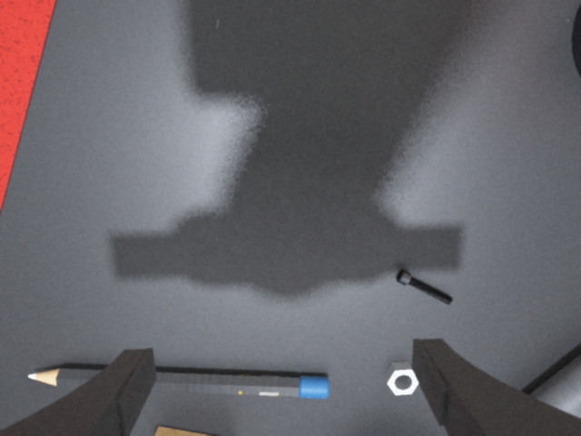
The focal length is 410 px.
| straight-line distance the nut near (404, 384) to the bolt near (422, 286) | 0.052m |
| distance the pencil near (205, 382) to the spot at pixel (304, 272) | 0.069m |
| depth reading for the spot at pixel (241, 266) | 0.184m |
| depth reading for the bolt near (422, 286) | 0.181m |
| the pencil near (205, 382) depth (from camera) | 0.190m |
| Distance (the spot at pixel (438, 208), the spot at pixel (22, 356)) | 0.205m |
| range to the nut near (404, 384) | 0.196m |
| the spot at pixel (304, 272) camera range | 0.184m |
